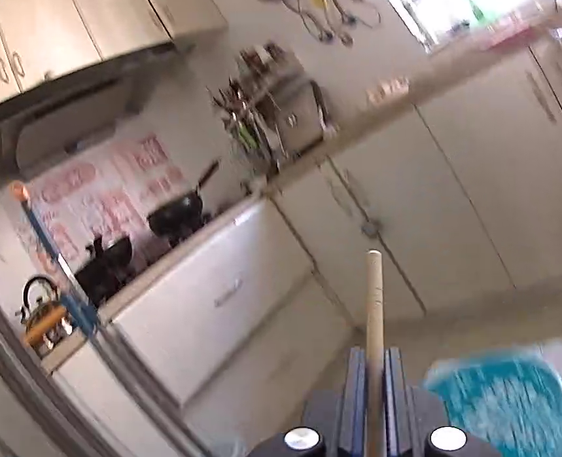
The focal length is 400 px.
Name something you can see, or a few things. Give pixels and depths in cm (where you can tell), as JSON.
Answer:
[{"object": "holder", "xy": [500, 407]}, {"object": "wok", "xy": [180, 211], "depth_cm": 161.1}, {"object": "single wooden chopstick", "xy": [374, 309]}]

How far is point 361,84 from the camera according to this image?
168.8 cm

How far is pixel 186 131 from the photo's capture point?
211.3 cm

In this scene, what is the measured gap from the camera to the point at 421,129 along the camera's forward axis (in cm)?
107.6

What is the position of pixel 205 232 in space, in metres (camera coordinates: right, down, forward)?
(-0.261, 0.010, 1.375)

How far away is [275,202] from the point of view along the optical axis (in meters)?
1.575

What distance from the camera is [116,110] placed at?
1.751 metres

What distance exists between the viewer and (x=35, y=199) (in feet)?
5.132

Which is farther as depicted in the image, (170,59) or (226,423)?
(170,59)

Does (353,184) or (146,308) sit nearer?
(146,308)

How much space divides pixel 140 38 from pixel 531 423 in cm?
192.2

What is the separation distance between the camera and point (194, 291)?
49.79 inches

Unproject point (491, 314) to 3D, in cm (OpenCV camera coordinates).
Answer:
(70.3, 28.9, 120.2)

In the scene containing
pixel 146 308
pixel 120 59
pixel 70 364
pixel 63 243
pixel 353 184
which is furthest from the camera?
pixel 63 243

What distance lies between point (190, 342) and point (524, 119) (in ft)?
3.774

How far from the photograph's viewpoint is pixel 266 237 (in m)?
1.503

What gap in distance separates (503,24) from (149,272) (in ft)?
4.990

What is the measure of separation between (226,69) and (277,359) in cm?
150.3
